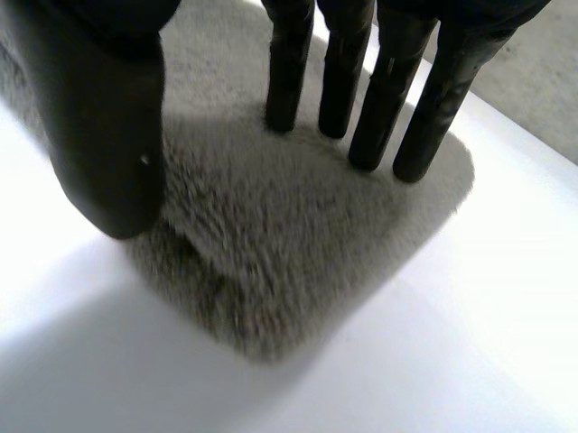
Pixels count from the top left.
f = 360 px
Q: How far does the camera sit from the surface at <493, 61>?
[A] 375 mm
[B] 570 mm
A: B
Q: Camera distance of the surface at <495, 113>?
[A] 914 mm
[B] 2387 mm
[C] 566 mm
[D] 1477 mm
A: C
Q: quick q: the surface at <551, 28> under 200 mm from the cam?
[A] Yes
[B] No
A: B
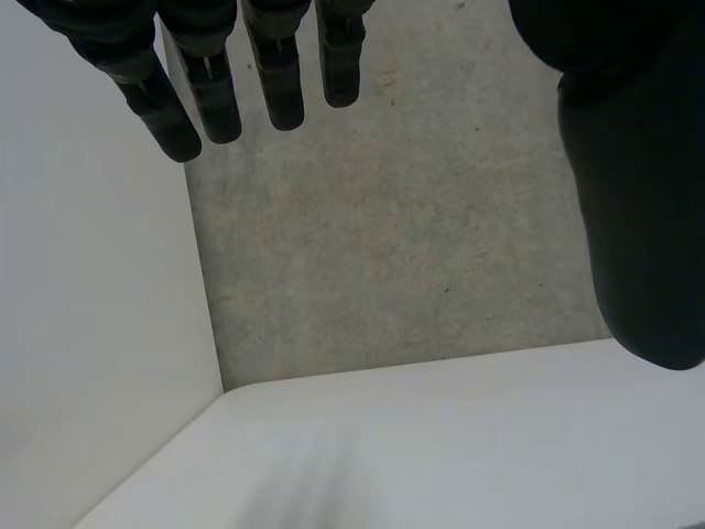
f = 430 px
Q: How far does the camera sit from the surface at <43, 465>?
[A] 330 mm
[B] 522 mm
A: A
Q: Camera distance of the surface at <489, 112>?
[A] 597 mm
[B] 1137 mm
A: A
Q: quick q: the surface at <109, 423> under 200 mm from the cam?
[A] No
[B] Yes
A: A
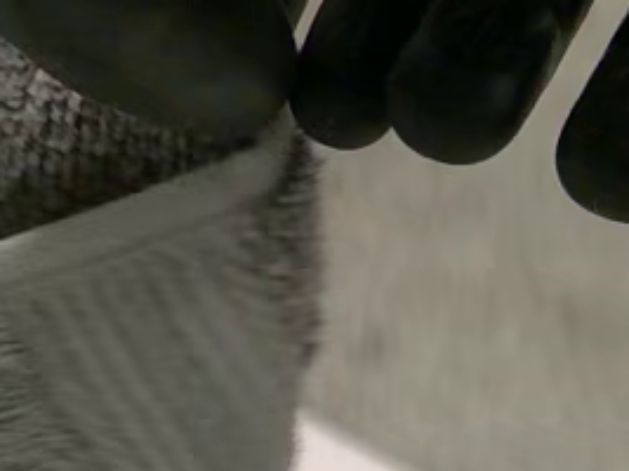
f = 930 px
Q: How far does the camera sit from the surface at <326, 441>?
[A] 1370 mm
[B] 956 mm
[C] 465 mm
[D] 667 mm
A: D
Q: Camera distance of the surface at <352, 413>?
[A] 686 mm
[B] 387 mm
A: A
Q: quick q: the surface at <554, 236> under 360 mm from the cam?
[A] No
[B] Yes
A: A
